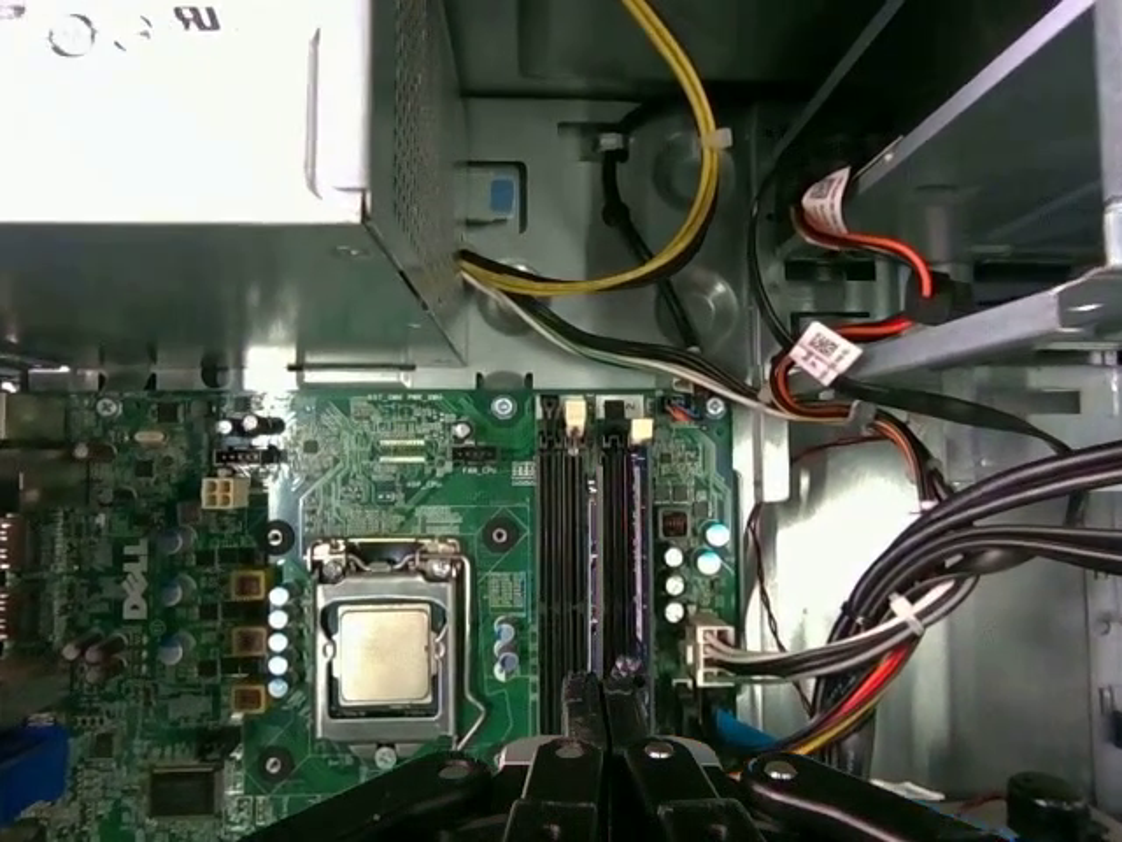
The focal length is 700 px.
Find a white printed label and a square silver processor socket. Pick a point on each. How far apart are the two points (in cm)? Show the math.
White printed label: pixel (824, 355), depth ≈ 16.9 cm
Square silver processor socket: pixel (383, 656), depth ≈ 22.7 cm
Difference in the image plane ≈ 15.3 cm
Depth difference = 22.7 - 16.9 = 5.8 cm
Total distance = sqrt(difference in the image plane^2 + depth difference^2) = sqrt(15.3^2 + 5.8^2) = 16.4 cm
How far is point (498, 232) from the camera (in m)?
0.252
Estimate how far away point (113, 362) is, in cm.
23.1
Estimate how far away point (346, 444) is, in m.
0.236
